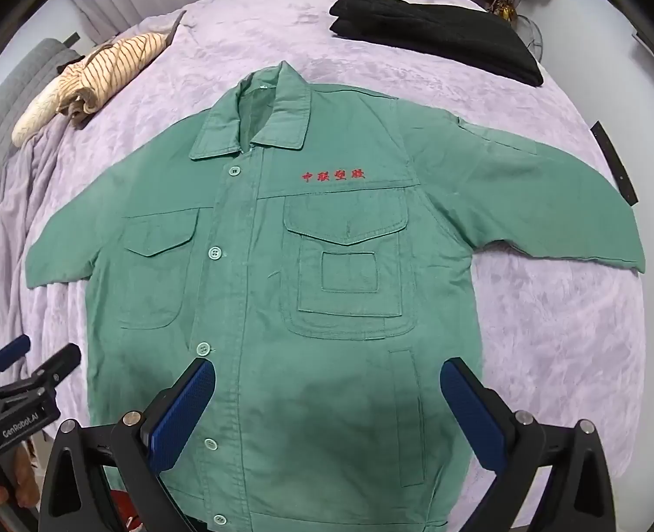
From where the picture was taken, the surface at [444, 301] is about 10 inches away.
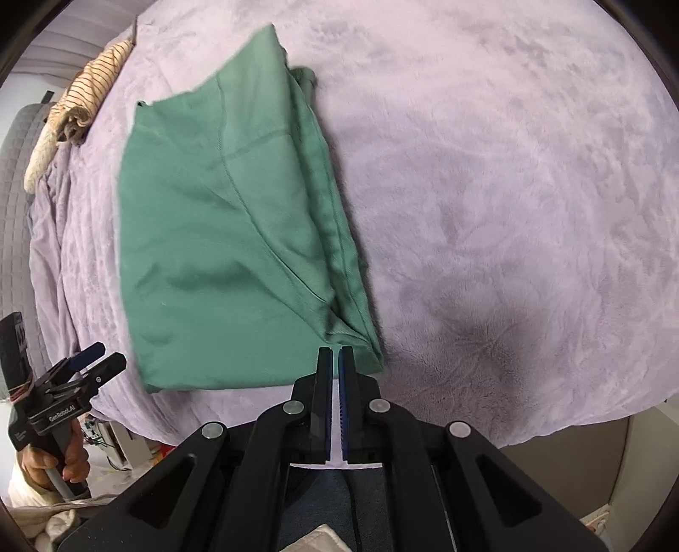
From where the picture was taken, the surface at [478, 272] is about 5 inches away.
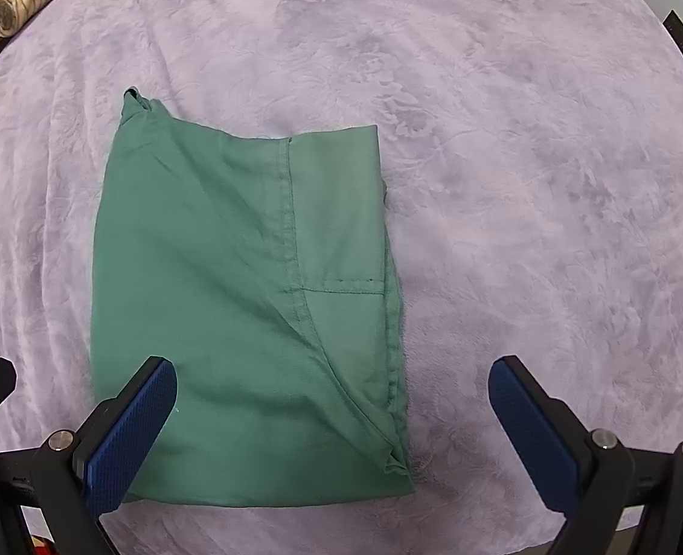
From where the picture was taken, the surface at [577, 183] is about 12 inches away.
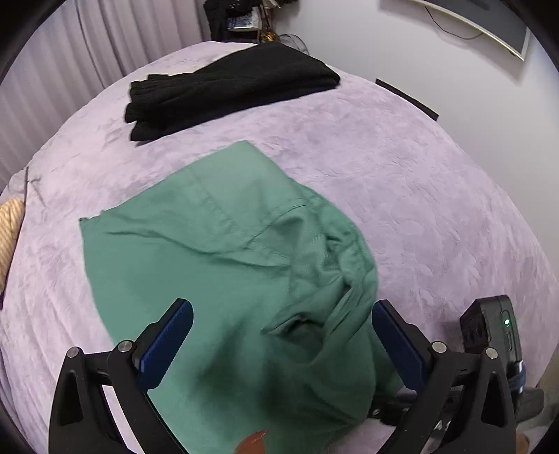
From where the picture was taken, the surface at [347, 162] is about 11 inches away.
